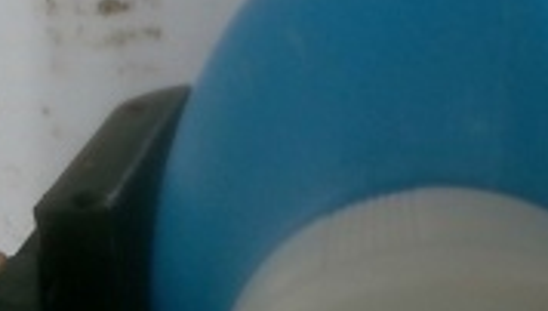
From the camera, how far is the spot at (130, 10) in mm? 220 millimeters
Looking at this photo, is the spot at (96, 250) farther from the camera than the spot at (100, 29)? no
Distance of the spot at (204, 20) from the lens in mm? 218 millimeters
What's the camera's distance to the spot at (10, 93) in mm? 235 millimeters
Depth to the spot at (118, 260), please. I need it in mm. 79 millimeters
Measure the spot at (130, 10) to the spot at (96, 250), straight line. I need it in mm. 156 millimeters
